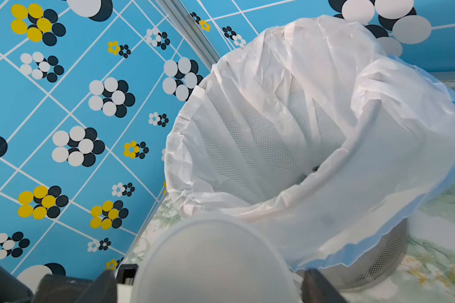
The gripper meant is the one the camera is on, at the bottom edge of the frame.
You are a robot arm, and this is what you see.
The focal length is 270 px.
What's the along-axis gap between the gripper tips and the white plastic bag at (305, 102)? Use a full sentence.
In the gripper's forward direction, the gap from the tips to the white plastic bag at (305, 102) measures 0.290 m.
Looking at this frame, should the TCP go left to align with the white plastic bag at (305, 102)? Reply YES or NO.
NO
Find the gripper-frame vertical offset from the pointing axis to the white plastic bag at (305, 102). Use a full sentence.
In the gripper's own frame, the vertical correction needed to align with the white plastic bag at (305, 102) is 0.043 m down.
